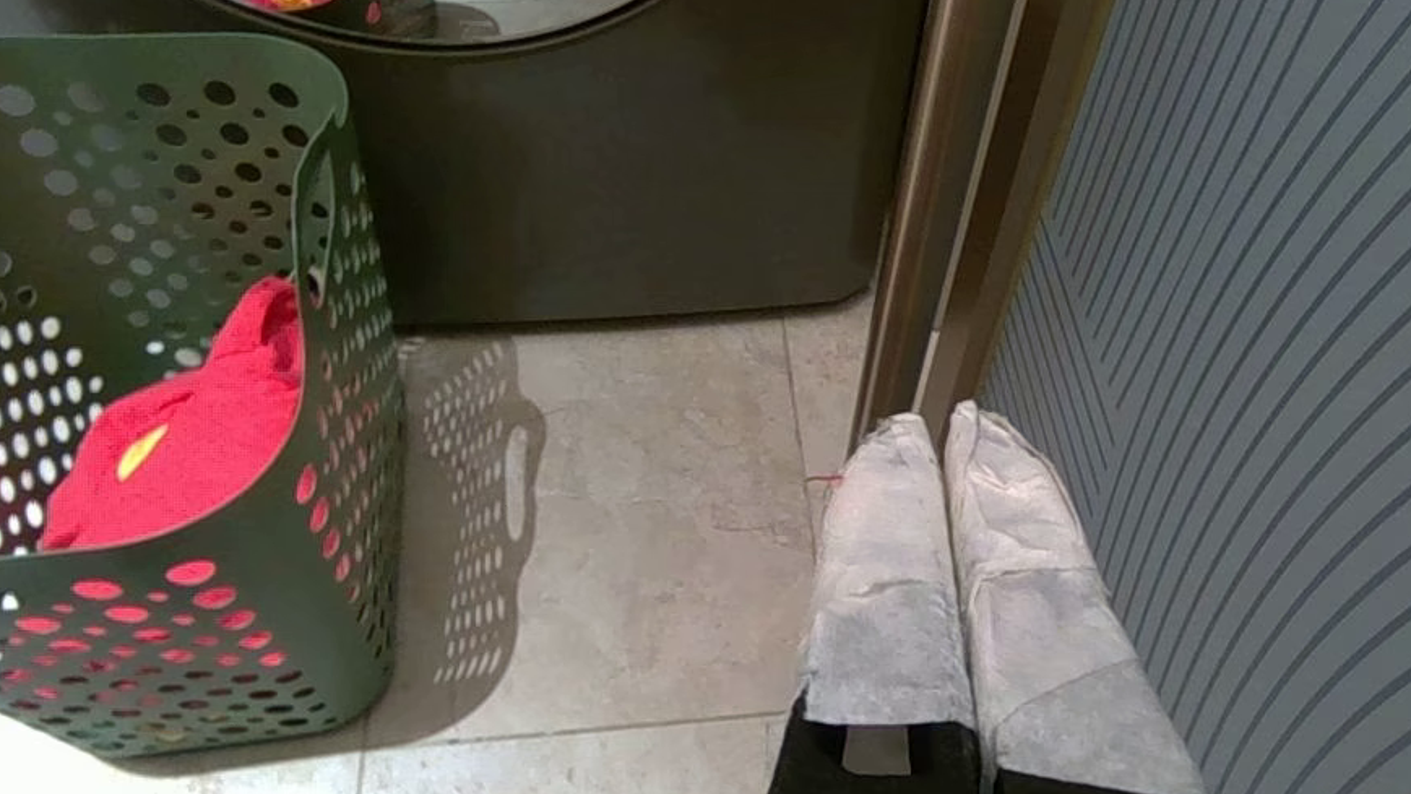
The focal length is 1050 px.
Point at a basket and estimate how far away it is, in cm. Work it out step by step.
Pixel: (54, 224)
Edges: (108, 36), (108, 759)
Size in the image = 759 − 36 = 723 px
Real size ≈ 47.8 cm
Depth = focal length × real size ÷ size in the image = 1050 × 47.8 ÷ 723 = 69.4 cm
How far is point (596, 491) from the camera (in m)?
0.897
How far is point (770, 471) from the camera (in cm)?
93.0
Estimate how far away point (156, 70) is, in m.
0.700
